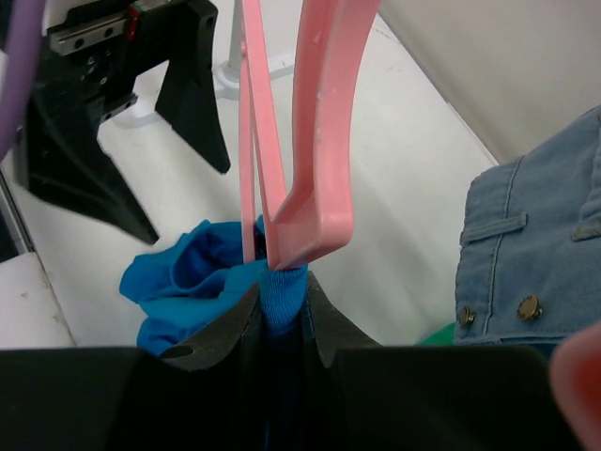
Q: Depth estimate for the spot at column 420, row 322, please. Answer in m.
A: Roughly 0.525m.
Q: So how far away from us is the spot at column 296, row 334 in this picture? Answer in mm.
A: Somewhere near 82mm.
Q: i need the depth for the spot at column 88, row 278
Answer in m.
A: Close to 0.446m.
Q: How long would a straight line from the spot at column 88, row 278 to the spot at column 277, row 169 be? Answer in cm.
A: The distance is about 42.0cm.
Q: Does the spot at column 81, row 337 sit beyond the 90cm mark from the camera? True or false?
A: false
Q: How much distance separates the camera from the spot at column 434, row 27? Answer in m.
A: The spot at column 434, row 27 sits about 0.698m away.
